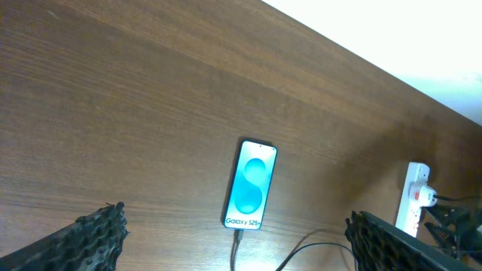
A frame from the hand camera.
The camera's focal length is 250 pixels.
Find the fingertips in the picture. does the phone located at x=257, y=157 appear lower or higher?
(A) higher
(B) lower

A

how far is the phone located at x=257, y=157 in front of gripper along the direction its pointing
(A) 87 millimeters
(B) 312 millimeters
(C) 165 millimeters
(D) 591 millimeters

B

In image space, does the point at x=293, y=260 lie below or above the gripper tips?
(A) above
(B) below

B

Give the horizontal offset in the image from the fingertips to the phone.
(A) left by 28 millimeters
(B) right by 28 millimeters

B

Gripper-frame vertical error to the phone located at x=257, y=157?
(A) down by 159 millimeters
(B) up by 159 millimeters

A

